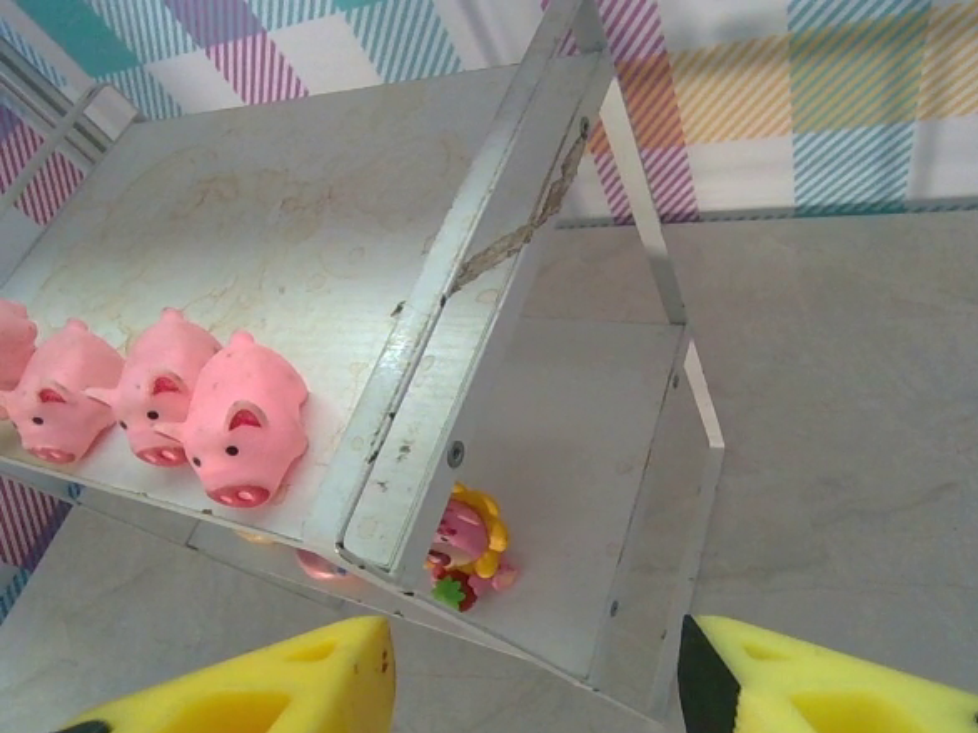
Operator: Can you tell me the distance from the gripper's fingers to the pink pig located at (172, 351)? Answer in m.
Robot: Approx. 0.163 m
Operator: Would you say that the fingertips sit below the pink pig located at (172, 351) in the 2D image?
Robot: Yes
